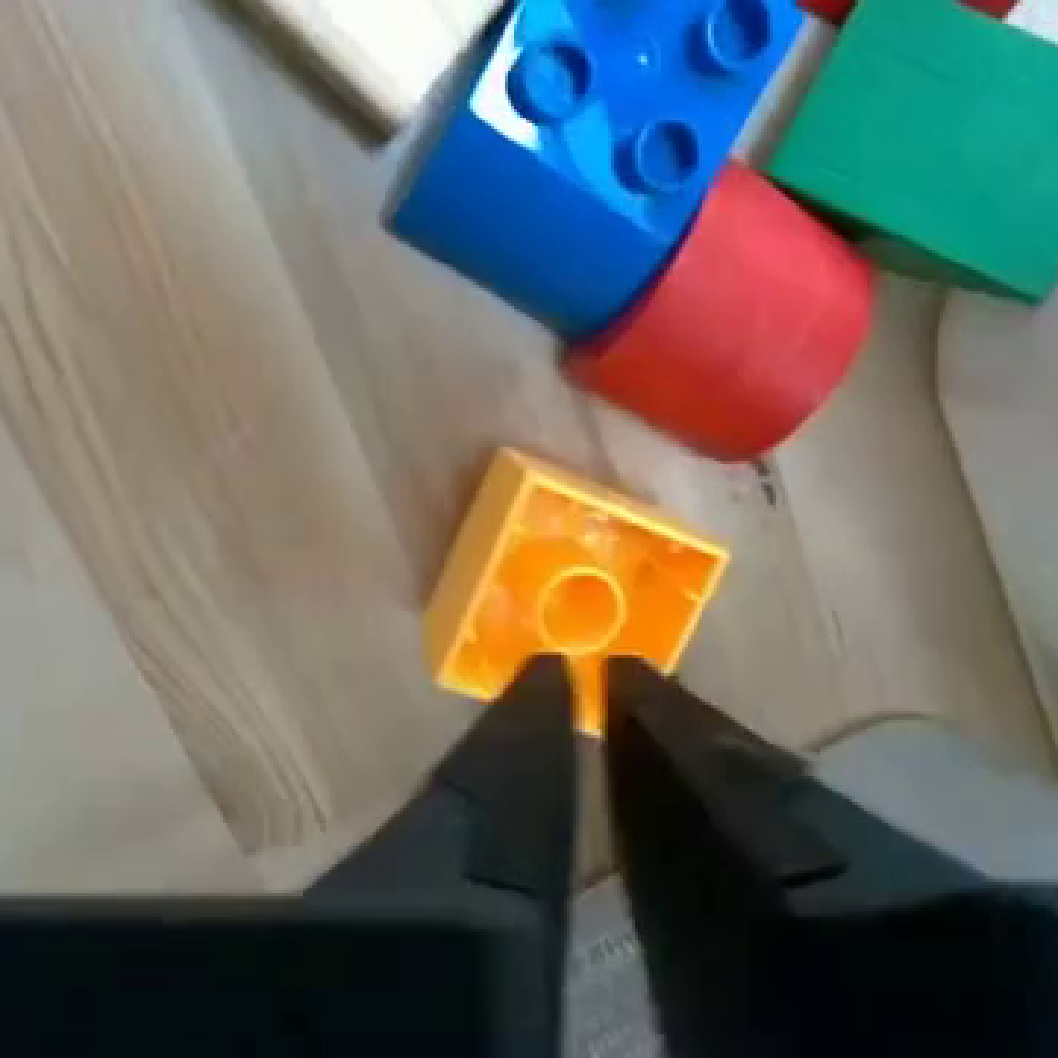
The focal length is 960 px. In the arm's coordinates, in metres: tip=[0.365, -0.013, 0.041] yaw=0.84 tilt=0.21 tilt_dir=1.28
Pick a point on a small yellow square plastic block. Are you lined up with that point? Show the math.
Small yellow square plastic block: at (580, 577)
Spot straight below the gripper: (556, 635)
Error right in the picture ≈ 0.005 m
Error up in the picture ≈ 0.007 m
Picture right, in the arm's axes = (cos(yaw), sin(yaw)) = (cos(0.84), sin(0.84)) = (0.667, 0.745)
Picture up, in the arm's axes = (-sin(yaw), cos(yaw)) = (-0.745, 0.667)
Move = error right × picture right + error up × picture up = 0.005 × (0.667, 0.745) + 0.007 × (-0.745, 0.667) = (-0.002, 0.008) m
Target = tip + move = (0.365, -0.013) + (-0.002, 0.008) = (0.363, -0.005) m
Distance to move = √((-0.002)² + 0.008²) = 0.008 m
Lined up (within 0.02 m)? 0.008 < 0.02, so yes
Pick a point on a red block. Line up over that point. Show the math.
Red block: at (721, 357)
Spot straight below the gripper: (556, 635)
Error right in the picture ≈ 0.024 m
Error up in the picture ≈ 0.035 m
Picture right, in the arm's axes = (cos(yaw), sin(yaw)) = (cos(0.84), sin(0.84)) = (0.667, 0.745)
Picture up, in the arm's axes = (-sin(yaw), cos(yaw)) = (-0.745, 0.667)
Move = error right × picture right + error up × picture up = 0.024 × (0.667, 0.745) + 0.035 × (-0.745, 0.667) = (-0.010, 0.041) m
Target = tip + move = (0.365, -0.013) + (-0.010, 0.041) = (0.355, 0.028) m
Distance to move = √((-0.010)² + 0.041²) = 0.042 m
Lined up already (within 0.02 m)? 0.042 ≥ 0.02, so no
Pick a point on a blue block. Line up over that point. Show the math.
Blue block: at (580, 145)
Spot straight below the gripper: (556, 635)
Error right in the picture ≈ 0.003 m
Error up in the picture ≈ 0.061 m
Picture right, in the arm's axes = (cos(yaw), sin(yaw)) = (cos(0.84), sin(0.84)) = (0.667, 0.745)
Picture up, in the arm's axes = (-sin(yaw), cos(yaw)) = (-0.745, 0.667)
Move = error right × picture right + error up × picture up = 0.003 × (0.667, 0.745) + 0.061 × (-0.745, 0.667) = (-0.043, 0.043) m
Target = tip + move = (0.365, -0.013) + (-0.043, 0.043) = (0.322, 0.030) m
Distance to move = √((-0.043)² + 0.043²) = 0.061 m
Lined up already (within 0.02 m)? 0.061 ≥ 0.02, so no
